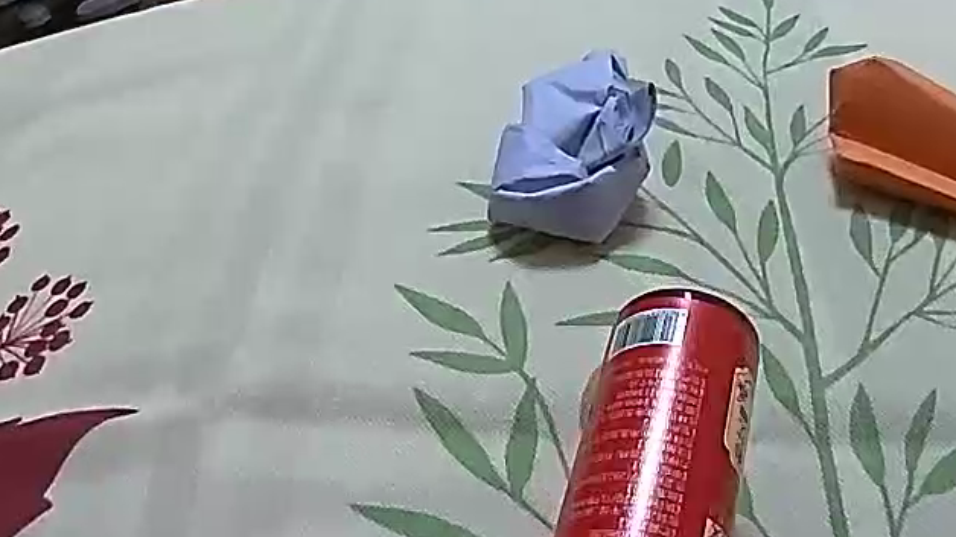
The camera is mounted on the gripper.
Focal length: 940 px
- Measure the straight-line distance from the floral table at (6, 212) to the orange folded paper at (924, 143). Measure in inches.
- I'd say 10.7in.
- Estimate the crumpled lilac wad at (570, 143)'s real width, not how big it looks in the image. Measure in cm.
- About 3.6cm across.
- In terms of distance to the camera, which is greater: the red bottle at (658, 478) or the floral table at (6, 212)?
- The floral table is farther.
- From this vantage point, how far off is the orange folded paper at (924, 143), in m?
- Looks like 0.216m.
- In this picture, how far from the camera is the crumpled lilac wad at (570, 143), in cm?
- Somewhere near 21.6cm.
